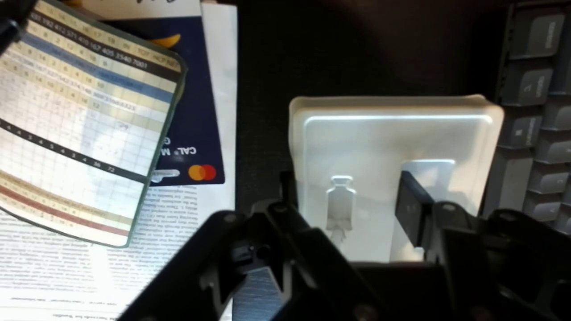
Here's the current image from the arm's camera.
Is the point at (x=502, y=187) further back in the scene than the point at (x=141, y=303)?
Yes
What is the distance between the camera and the printed booklet at pixel (x=90, y=125)?
19.0 cm
Is the point at (x=72, y=47) nearer to the point the photo was taken from than the point at (x=159, y=197)?
Yes
